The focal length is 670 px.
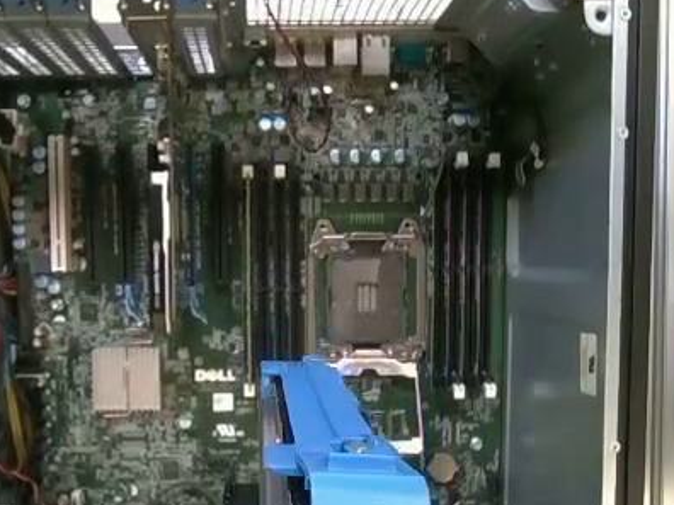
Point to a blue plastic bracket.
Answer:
(339, 454)

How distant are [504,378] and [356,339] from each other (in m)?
0.103

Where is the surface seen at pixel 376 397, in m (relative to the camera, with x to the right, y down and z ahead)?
(0.026, 0.097, 0.446)

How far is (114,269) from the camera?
0.424 meters

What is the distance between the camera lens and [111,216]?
42.3 centimetres

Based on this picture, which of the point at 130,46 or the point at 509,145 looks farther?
the point at 509,145

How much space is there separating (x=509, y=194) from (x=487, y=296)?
6.8 cm

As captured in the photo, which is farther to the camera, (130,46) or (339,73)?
(339,73)

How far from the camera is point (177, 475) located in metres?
0.430

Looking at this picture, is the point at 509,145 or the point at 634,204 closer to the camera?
the point at 634,204

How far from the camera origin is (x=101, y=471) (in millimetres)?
424

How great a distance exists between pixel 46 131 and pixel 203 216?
115 millimetres

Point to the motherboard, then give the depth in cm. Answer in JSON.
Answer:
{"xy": [230, 283], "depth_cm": 43.2}

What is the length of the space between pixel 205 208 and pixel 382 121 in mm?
128

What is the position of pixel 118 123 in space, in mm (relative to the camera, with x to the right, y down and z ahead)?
(-142, -84, 426)

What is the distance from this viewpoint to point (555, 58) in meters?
0.374

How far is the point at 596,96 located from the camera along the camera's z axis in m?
0.328

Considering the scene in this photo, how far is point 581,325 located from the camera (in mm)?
355

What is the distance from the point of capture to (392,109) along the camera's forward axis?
0.446 meters
